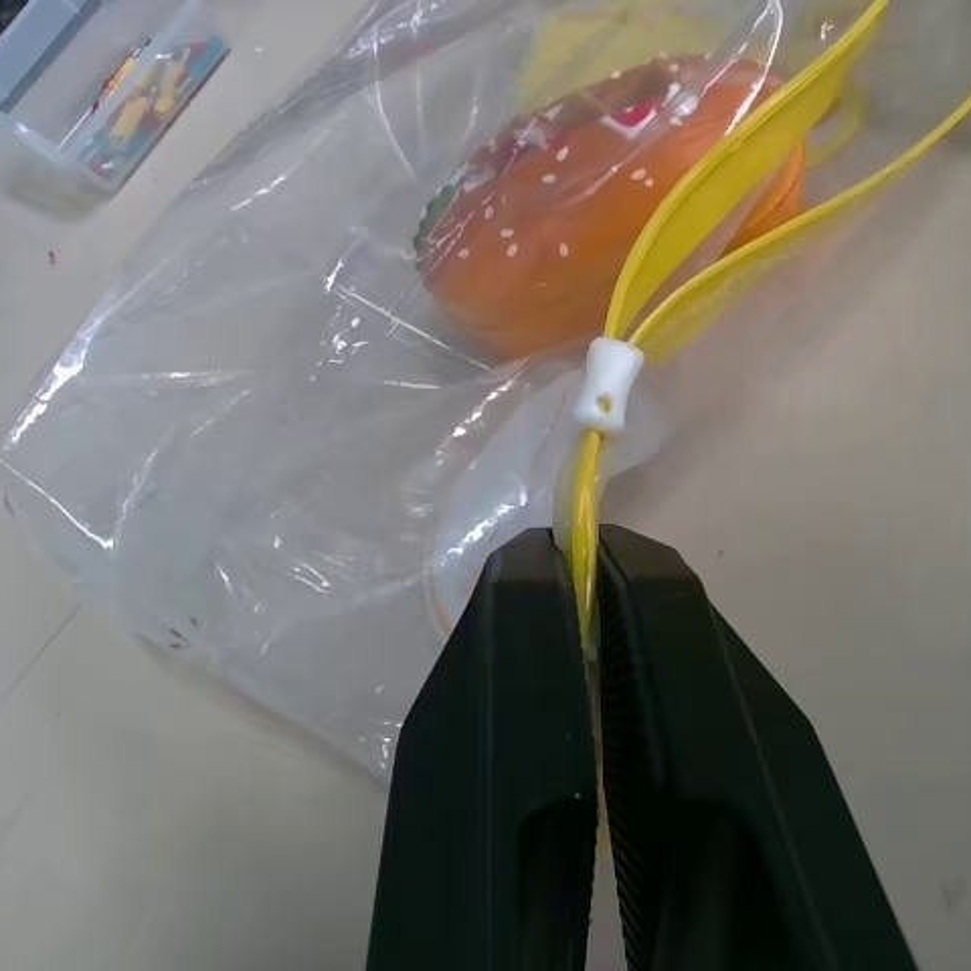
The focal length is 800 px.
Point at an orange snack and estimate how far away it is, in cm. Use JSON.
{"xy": [526, 237], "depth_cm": 14.1}
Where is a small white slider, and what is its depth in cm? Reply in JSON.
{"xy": [611, 369], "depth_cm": 10.2}
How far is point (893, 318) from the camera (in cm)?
12.8
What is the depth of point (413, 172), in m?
0.204
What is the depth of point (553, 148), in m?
0.140
